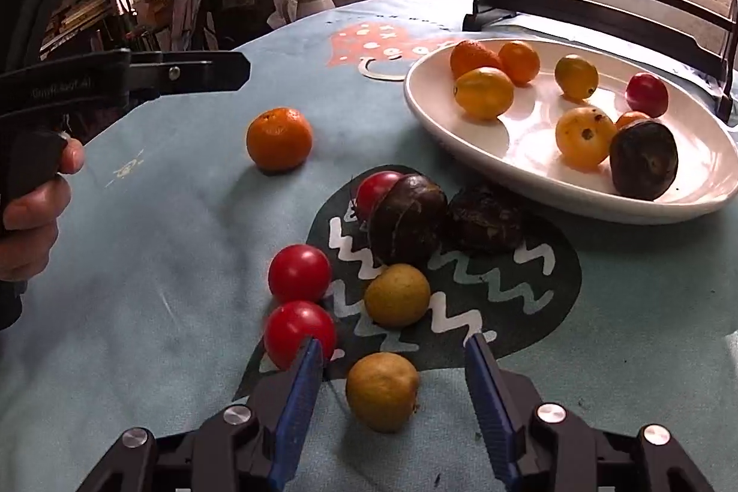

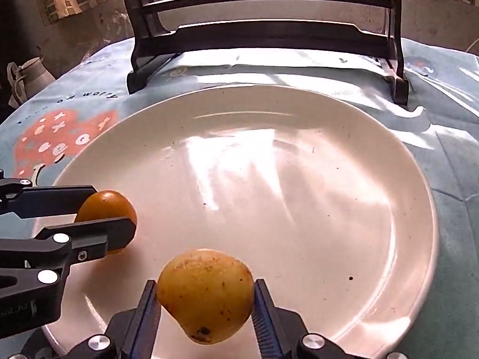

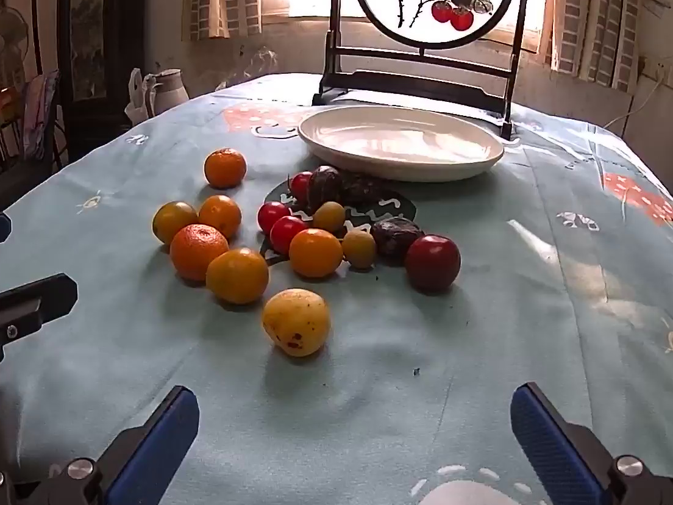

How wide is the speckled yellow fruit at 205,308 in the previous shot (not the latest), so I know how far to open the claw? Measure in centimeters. About 3.4 cm.
